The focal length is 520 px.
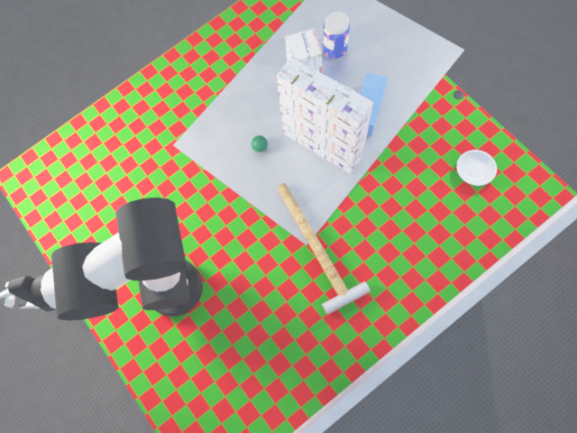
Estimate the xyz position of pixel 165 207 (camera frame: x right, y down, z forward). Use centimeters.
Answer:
(-20.7, -1.6, 87.0)

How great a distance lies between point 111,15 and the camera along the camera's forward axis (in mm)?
2591

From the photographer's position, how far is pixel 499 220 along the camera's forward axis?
1260 millimetres

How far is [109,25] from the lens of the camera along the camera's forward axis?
2572 millimetres

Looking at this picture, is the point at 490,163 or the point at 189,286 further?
the point at 490,163

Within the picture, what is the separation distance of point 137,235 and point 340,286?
0.53 meters

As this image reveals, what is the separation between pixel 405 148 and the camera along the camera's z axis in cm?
132.8

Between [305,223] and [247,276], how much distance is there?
187 mm

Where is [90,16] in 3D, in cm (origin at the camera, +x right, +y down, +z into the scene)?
(-100.4, -101.4, 259.6)

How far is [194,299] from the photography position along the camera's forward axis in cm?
119.9

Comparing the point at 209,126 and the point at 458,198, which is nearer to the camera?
the point at 458,198

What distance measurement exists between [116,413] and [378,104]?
5.031 ft

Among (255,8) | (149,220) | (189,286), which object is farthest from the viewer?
(255,8)

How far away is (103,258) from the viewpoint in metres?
0.86

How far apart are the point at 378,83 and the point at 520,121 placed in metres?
1.24

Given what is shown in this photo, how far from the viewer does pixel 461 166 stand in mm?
1297

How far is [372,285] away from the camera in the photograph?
1.23 m

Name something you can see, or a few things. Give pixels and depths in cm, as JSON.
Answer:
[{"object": "hammer", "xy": [323, 257], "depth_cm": 122.2}, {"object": "jar", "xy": [335, 34], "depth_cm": 132.3}, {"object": "bowl", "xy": [476, 168], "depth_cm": 129.9}, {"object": "ball", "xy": [259, 143], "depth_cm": 130.4}]
